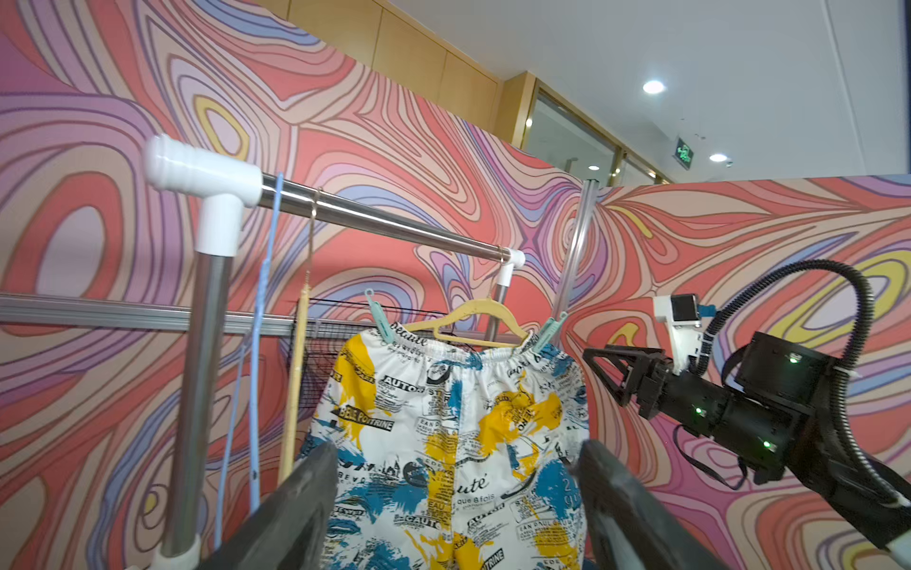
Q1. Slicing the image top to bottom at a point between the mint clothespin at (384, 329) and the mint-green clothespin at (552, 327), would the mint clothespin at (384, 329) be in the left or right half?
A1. Left

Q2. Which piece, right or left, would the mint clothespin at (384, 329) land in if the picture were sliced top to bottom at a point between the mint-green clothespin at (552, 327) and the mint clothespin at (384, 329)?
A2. Left

